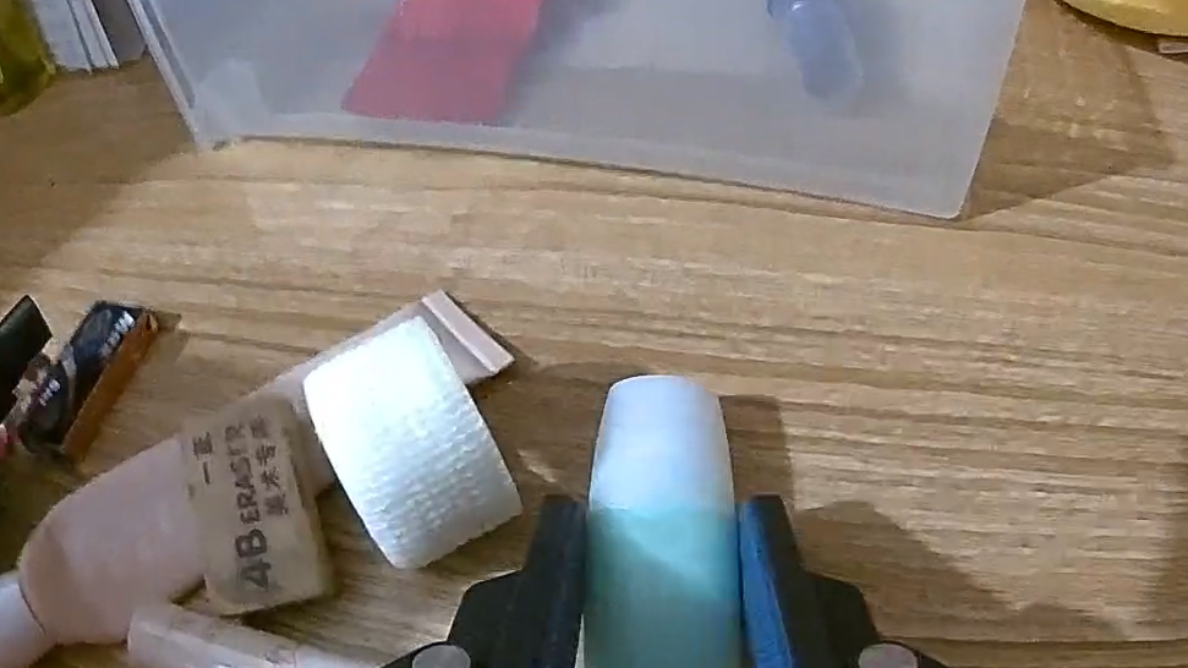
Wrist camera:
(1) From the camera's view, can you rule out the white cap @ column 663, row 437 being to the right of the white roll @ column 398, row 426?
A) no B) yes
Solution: A
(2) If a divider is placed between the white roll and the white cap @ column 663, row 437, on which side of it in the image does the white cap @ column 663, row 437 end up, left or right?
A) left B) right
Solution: B
